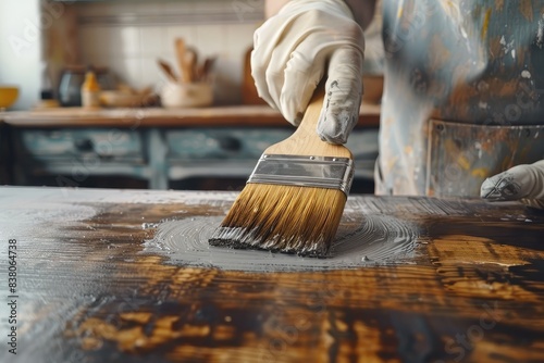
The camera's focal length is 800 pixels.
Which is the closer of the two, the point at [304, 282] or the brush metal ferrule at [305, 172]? the point at [304, 282]
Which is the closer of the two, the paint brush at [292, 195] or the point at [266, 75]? the paint brush at [292, 195]
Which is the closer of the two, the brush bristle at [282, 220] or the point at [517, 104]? the brush bristle at [282, 220]
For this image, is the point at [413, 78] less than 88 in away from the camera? yes
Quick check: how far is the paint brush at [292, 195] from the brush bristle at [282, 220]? roughly 0.029 m
